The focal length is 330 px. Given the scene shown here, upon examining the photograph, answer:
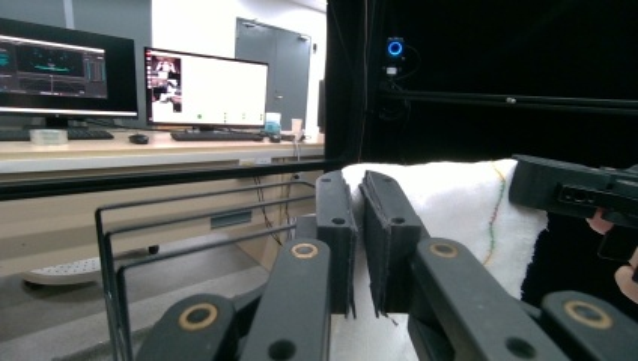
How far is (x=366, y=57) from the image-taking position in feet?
4.556

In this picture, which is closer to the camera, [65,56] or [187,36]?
[65,56]

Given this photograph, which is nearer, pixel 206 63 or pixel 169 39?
pixel 206 63

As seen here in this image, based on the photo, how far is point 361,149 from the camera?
58.75 inches

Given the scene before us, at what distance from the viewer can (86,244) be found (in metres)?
1.215

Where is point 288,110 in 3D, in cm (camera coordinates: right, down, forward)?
(-50.6, -113.0, 526.2)

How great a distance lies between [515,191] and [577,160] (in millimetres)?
1078

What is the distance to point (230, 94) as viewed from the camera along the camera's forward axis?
5.642 feet

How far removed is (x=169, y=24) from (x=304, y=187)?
332.2 cm

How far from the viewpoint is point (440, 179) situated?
0.514 feet

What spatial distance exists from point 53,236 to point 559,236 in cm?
169.7

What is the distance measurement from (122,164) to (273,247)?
0.873 metres

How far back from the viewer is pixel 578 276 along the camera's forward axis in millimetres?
993

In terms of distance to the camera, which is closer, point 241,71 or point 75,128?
point 75,128

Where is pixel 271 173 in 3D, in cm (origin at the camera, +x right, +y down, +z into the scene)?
(-18.4, -2.7, 125.4)

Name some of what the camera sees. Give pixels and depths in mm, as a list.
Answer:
- white cloth [450,203]: 161 mm

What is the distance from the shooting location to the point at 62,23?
4.845 ft

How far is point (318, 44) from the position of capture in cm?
528.8
